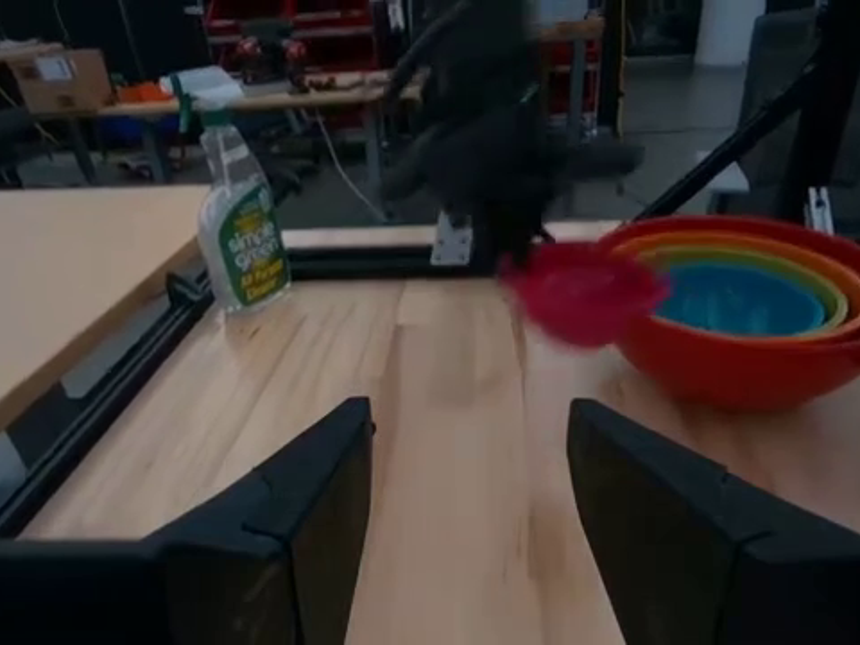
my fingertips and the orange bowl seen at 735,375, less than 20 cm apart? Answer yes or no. no
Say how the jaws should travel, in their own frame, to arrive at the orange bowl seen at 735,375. right by 21.5 cm; down by 12.5 cm; forward by 29.6 cm
